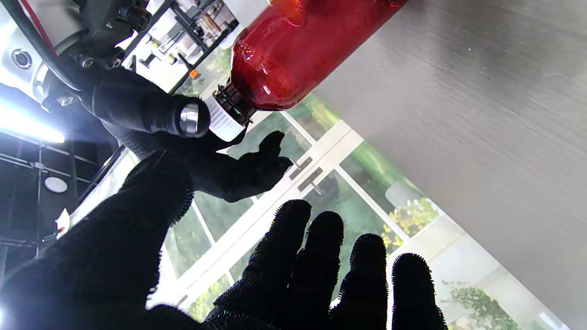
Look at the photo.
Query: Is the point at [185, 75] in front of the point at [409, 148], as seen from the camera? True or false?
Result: False
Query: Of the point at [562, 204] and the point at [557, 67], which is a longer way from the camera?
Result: The point at [562, 204]
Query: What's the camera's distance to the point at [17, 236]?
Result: 2231 millimeters
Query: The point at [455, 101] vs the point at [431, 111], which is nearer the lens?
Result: The point at [455, 101]
